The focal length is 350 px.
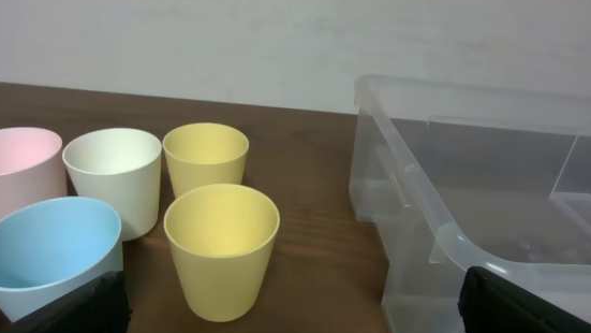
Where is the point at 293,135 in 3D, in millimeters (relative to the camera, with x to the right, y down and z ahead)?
(-4, -46, 528)

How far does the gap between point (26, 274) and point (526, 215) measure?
49.4 cm

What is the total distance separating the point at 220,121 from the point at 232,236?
0.29 m

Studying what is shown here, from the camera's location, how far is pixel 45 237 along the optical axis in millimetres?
231

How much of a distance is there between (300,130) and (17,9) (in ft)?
1.53

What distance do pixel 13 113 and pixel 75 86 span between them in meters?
0.11

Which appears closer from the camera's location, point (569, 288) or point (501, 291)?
point (501, 291)

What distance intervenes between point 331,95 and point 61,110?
1.386ft

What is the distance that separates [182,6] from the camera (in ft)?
1.69

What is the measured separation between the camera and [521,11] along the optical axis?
53.5 cm

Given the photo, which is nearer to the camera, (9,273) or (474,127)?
(9,273)

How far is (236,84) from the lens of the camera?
0.58m

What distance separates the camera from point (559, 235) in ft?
1.29

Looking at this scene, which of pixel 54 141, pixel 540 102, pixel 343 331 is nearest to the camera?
pixel 343 331

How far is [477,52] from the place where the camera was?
0.57 metres

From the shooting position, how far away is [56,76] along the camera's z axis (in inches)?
22.17

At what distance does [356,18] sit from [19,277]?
20.08 inches

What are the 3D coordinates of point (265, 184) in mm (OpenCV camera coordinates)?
(-36, 21, 416)

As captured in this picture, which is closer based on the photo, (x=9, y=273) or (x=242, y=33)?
(x=9, y=273)

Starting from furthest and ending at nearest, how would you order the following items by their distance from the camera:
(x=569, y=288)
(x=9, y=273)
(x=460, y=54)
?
(x=460, y=54) → (x=9, y=273) → (x=569, y=288)

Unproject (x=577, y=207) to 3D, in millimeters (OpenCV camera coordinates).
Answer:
(355, 52, 443)

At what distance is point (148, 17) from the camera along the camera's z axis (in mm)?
520

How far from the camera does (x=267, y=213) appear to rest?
25.1cm
